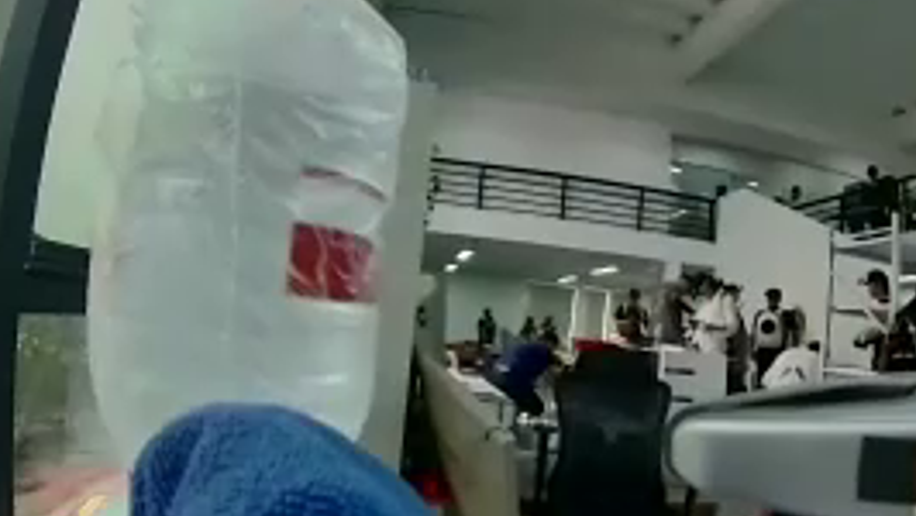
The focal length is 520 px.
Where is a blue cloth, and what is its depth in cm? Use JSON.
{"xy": [259, 510], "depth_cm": 8.1}
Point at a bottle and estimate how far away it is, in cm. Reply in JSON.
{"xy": [266, 87], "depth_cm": 33.8}
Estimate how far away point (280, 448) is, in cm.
9.3
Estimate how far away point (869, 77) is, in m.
2.420
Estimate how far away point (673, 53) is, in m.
2.755
